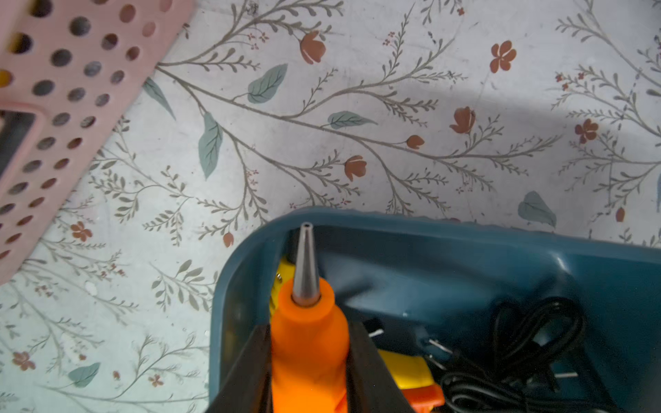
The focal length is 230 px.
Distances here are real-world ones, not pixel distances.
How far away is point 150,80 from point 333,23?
0.120 m

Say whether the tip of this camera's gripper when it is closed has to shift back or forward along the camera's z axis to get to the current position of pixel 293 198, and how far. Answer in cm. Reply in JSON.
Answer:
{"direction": "forward", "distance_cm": 6.4}

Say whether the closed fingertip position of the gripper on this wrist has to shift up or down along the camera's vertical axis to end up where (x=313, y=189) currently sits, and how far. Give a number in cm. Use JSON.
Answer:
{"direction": "up", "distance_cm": 6.0}

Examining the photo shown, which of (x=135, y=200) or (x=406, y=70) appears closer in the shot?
(x=406, y=70)

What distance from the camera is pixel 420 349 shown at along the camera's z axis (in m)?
0.173

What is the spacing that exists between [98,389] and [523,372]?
0.324 metres

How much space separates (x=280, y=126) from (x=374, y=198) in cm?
7.7

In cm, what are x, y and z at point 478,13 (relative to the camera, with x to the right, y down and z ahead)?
(9.6, -10.5, 13.5)

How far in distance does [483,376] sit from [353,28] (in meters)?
0.225

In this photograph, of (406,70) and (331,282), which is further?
(331,282)

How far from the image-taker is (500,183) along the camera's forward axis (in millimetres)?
152

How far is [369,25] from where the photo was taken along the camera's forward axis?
0.452 ft

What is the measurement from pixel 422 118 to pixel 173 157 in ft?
0.542

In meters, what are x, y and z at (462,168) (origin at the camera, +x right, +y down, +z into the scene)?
(0.097, -0.022, 0.152)

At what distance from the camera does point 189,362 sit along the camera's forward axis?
0.608ft

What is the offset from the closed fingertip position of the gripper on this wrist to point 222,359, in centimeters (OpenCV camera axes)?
(-4.6, 2.3, 2.1)

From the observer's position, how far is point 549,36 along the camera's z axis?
13.6cm

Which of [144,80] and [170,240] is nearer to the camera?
[144,80]

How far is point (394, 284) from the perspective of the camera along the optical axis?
165 mm

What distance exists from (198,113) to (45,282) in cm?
17.4

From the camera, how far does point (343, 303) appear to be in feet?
0.553

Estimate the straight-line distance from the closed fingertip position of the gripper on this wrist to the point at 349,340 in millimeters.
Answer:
22

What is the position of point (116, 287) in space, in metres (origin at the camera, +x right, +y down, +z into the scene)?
(-0.150, 0.059, 0.175)

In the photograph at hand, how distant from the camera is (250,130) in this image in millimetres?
152

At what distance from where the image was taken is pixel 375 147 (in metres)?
0.151
